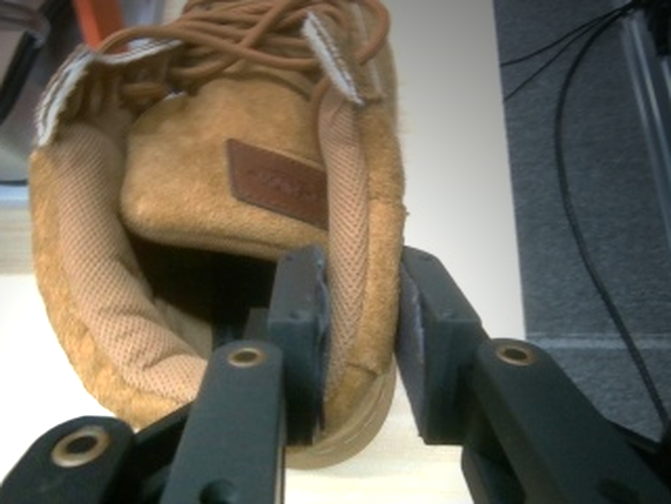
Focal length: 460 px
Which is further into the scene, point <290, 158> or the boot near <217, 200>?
Point <290, 158>.

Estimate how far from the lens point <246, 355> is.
6.9 cm.

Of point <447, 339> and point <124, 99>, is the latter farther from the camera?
Yes.

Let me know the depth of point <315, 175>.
14.5 cm.

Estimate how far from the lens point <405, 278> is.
8.9 cm.

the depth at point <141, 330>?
8.6 cm.

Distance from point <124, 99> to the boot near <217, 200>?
5.8 cm.

